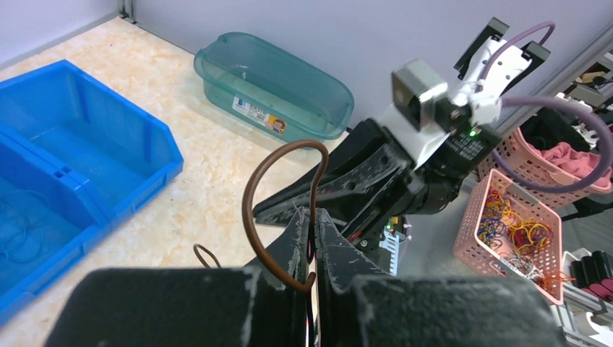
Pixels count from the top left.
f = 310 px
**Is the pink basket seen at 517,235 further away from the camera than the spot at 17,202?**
Yes

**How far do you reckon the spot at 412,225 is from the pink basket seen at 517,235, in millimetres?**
286 mm

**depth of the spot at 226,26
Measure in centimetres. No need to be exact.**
81 cm

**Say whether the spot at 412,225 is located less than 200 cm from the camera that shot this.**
Yes

